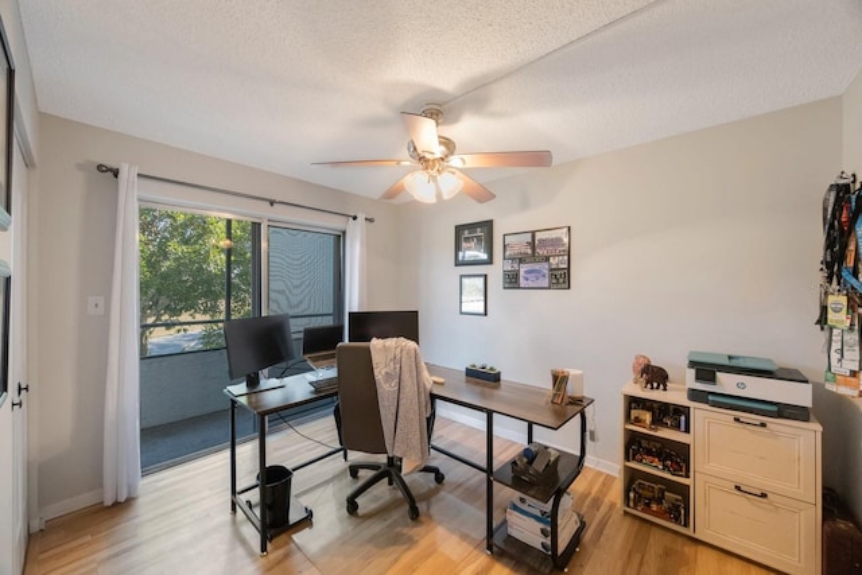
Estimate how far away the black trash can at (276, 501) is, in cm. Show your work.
Endpoints: (278, 464), (278, 529)
Actual size ≈ 38.1 cm
Size in the image = 529 − 464 = 65 px
Focal length ≈ 340 px
Distance = focal length × actual size / size in the image = 340 × 38.1 / 65 = 199.3 cm
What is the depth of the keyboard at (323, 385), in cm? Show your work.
Endpoints: (310, 385), (338, 380)
Actual size ≈ 18.2 cm
Size in the image = √((338 − 310)² + (385 − 380)²) = 28 px
Distance = focal length × actual size / size in the image = 340 × 18.2 / 28 = 221.0 cm
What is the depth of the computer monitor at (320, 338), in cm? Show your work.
Endpoints: (301, 341), (343, 337)
Actual size ≈ 33.2 cm
Size in the image = √((343 − 301)² + (341 − 337)²) = 42 px
Distance = focal length × actual size / size in the image = 340 × 33.2 / 42 = 268.8 cm
